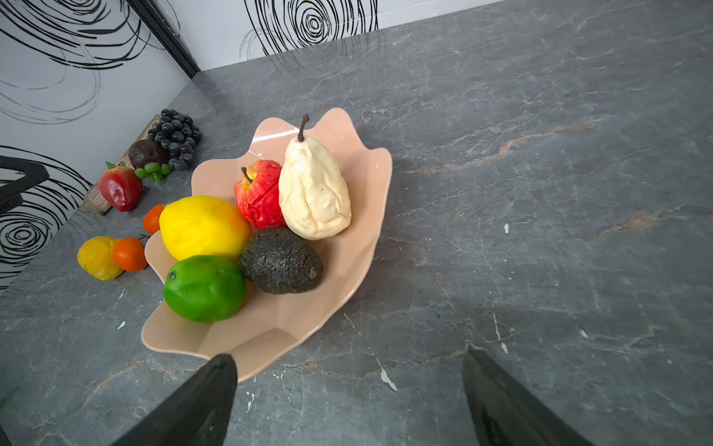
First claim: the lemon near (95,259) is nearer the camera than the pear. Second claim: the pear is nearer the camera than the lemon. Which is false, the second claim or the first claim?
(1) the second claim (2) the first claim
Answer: (2) the first claim
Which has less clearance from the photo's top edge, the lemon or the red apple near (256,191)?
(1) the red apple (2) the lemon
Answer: (1) the red apple
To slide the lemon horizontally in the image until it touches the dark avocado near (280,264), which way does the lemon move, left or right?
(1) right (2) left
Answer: (1) right
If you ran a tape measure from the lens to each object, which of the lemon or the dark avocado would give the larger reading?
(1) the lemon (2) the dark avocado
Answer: (1) the lemon
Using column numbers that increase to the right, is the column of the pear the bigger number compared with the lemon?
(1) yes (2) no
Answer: (1) yes
